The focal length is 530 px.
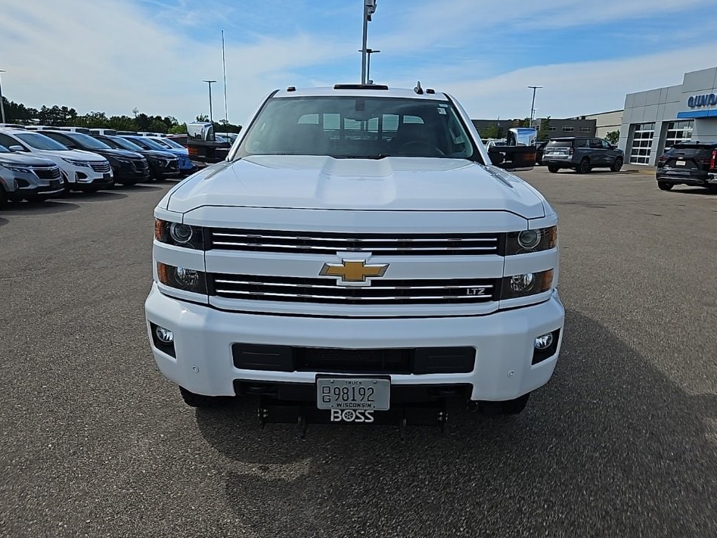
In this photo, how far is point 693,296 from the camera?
5669 millimetres

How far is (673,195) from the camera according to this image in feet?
55.5

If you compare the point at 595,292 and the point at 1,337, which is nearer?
the point at 1,337

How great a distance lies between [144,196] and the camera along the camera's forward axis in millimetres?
14749

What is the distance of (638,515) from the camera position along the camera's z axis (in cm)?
235

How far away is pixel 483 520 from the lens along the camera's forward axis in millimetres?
2305

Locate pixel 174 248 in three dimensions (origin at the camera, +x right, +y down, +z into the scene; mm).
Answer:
(-820, -91, 2357)

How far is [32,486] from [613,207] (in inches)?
558

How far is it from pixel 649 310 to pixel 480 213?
3766mm

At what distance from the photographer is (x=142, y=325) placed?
4.49 meters

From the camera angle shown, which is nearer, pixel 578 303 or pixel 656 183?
pixel 578 303

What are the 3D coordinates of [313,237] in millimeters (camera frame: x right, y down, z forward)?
(-188, -133, 2214)

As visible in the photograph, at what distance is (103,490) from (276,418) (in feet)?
2.79

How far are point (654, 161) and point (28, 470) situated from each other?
138 ft

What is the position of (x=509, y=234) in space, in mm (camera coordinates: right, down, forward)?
(651, -147, 2291)

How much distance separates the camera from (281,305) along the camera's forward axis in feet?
7.50

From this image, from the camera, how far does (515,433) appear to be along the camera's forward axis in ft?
9.74

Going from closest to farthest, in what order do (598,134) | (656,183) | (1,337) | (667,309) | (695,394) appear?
(695,394) < (1,337) < (667,309) < (656,183) < (598,134)

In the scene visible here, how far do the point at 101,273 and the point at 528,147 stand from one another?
4.96m

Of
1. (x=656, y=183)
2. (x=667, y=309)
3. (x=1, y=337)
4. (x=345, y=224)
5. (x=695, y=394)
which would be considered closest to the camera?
(x=345, y=224)

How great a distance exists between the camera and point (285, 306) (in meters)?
2.28

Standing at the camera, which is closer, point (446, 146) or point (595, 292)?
point (446, 146)

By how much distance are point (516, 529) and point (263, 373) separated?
127 centimetres
